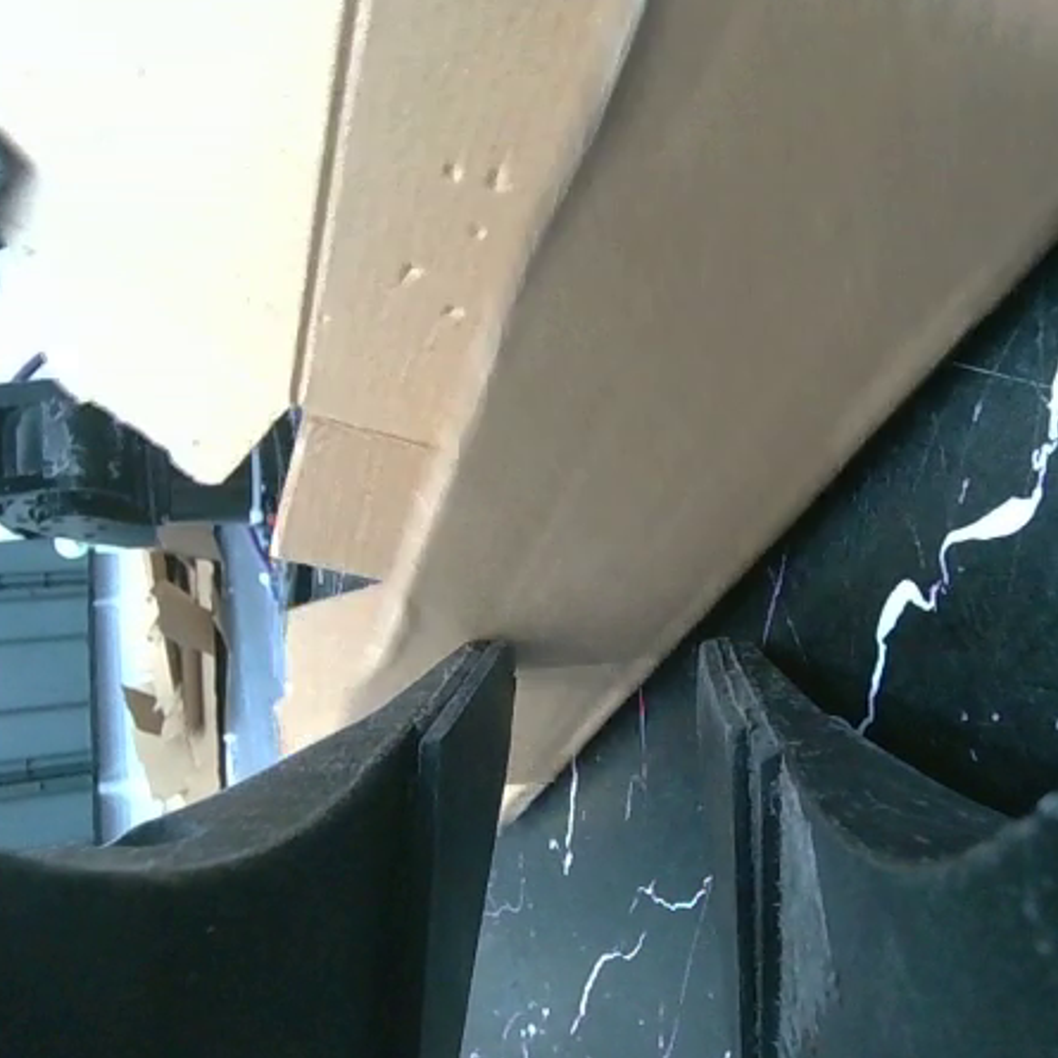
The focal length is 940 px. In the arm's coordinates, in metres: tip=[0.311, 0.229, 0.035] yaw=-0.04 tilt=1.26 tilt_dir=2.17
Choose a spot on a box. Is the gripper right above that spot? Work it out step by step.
Box: pixel (674, 281)
Going straight down, the gripper lands at: (661, 654)
Offset right in the image ≈ 0.047 m
Offset up in the image ≈ 0.047 m
Image right, in the arm's axes = (cos(yaw), sin(yaw)) = (cos(-0.04), sin(-0.04)) = (0.999, -0.040)
Image up, in the arm's axes = (-sin(yaw), cos(yaw)) = (0.040, 0.999)
Move = offset right × image right + offset up × image up = 0.047 × (0.999, -0.040) + 0.047 × (0.040, 0.999) = (0.049, 0.045) m
Goal = tip + move = (0.311, 0.229) + (0.049, 0.045) = (0.360, 0.274) m
Length of the move = √(0.049² + 0.045²) = 0.067 m
Lined up (within 0.02 m)? 0.067 ≥ 0.02, so no
